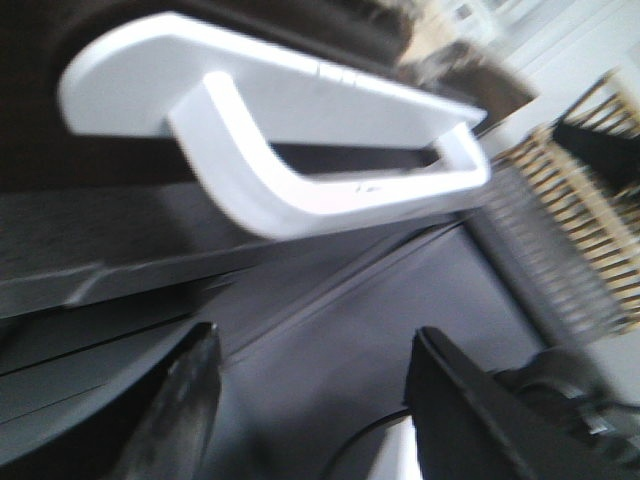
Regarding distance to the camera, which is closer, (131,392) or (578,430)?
(131,392)

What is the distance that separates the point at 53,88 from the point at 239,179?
1.28 inches

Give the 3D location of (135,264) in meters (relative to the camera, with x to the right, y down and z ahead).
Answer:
(-0.092, 0.022, 0.247)

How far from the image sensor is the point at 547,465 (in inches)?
2.58

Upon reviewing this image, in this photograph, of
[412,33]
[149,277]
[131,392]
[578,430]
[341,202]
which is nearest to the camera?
[131,392]

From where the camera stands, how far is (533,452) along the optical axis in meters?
0.069

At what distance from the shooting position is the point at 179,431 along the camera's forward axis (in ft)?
0.261

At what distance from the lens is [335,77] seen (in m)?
0.114

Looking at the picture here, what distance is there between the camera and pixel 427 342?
10.5cm

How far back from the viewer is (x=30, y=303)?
22.7cm

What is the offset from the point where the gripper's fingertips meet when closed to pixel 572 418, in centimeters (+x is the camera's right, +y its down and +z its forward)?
(17.9, 10.7, 23.6)

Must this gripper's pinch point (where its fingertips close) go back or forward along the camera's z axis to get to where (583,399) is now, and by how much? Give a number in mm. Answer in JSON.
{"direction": "forward", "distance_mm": 246}

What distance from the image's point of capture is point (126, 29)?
0.072 meters

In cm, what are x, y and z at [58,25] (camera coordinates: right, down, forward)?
(-3.6, -2.7, 6.8)

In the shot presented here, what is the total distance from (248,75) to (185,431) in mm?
65

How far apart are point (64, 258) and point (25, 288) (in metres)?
0.020

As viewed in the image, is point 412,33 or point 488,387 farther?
point 412,33

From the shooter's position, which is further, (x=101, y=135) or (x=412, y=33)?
(x=412, y=33)

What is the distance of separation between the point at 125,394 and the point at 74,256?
0.171 metres

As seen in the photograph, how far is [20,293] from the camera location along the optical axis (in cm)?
21.6

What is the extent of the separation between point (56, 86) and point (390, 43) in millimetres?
80

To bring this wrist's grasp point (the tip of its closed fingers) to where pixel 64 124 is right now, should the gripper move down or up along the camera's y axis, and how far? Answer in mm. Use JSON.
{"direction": "up", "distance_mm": 50}

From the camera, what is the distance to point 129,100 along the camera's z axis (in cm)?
8.4

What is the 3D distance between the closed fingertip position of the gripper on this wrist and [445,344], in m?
0.030

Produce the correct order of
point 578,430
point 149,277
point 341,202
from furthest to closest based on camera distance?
point 578,430, point 149,277, point 341,202

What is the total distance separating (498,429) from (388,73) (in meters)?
0.098

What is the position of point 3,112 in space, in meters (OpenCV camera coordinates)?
(-0.050, -0.017, 0.078)
